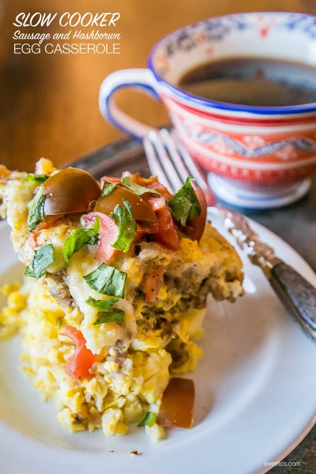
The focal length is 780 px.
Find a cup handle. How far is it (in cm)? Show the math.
Pixel: (125, 82)
Endpoints: (121, 129), (131, 70)
Size in pixels = √((131 − 121)² + (129 − 70)²) = 60 px
Actual size ≈ 3.4 cm
Distance = focal length × actual size ÷ size in pixels = 780 × 3.4 ÷ 60 = 44.2 cm
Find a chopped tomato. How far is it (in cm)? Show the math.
Pixel: (198, 220)
Endpoints: (194, 240), (201, 188)
Size in pixels = √((201 − 194)² + (240 − 188)²) = 52 px
Actual size ≈ 2.1 cm
Distance = focal length × actual size ÷ size in pixels = 780 × 2.1 ÷ 52 = 31.5 cm
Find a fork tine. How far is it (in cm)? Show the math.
Pixel: (190, 163)
Endpoints: (172, 132), (205, 190)
Size in pixels = √((205 − 172)² + (190 − 132)²) = 67 px
Actual size ≈ 3.7 cm
Distance = focal length × actual size ÷ size in pixels = 780 × 3.7 ÷ 67 = 43.1 cm
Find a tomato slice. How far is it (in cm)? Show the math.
Pixel: (133, 201)
Endpoints: (99, 197), (154, 213)
Size in pixels = √((154 − 99)² + (213 − 197)²) = 57 px
Actual size ≈ 2.2 cm
Distance = focal length × actual size ÷ size in pixels = 780 × 2.2 ÷ 57 = 30.1 cm
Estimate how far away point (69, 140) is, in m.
0.501
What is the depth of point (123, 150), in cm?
46.1
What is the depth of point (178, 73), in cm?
42.0
